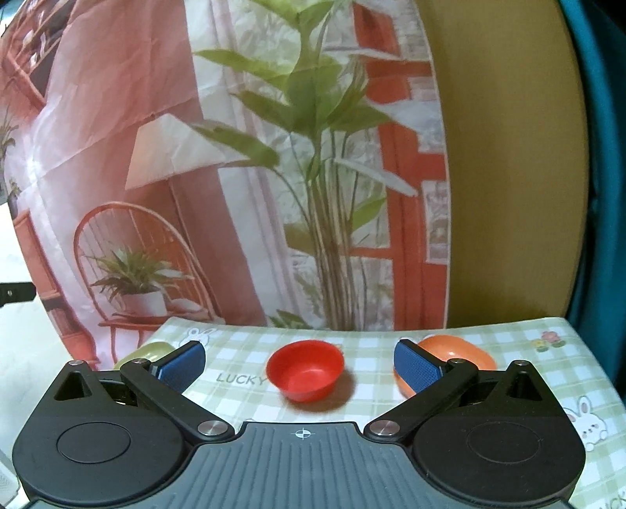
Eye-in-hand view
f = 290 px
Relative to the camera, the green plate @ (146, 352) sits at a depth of 21.5 in.
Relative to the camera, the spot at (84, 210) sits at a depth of 22.4 in.
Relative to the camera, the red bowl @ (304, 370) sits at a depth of 18.4 in.
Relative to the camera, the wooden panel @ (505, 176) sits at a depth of 16.0 in.
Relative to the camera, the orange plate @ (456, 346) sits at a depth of 16.5 in.
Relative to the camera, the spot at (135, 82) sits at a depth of 16.2 in.
